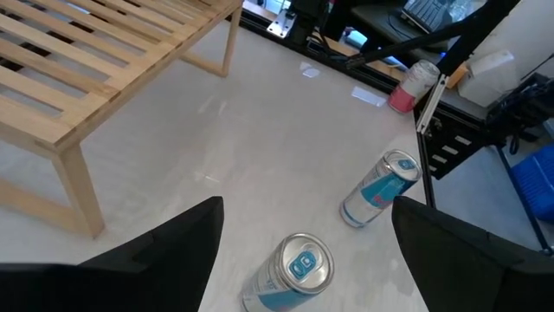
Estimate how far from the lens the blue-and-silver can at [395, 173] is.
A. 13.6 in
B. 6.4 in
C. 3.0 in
A
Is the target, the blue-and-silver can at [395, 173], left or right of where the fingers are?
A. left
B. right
B
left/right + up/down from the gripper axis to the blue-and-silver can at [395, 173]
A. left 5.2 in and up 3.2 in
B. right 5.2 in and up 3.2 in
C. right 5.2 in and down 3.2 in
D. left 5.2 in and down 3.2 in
C
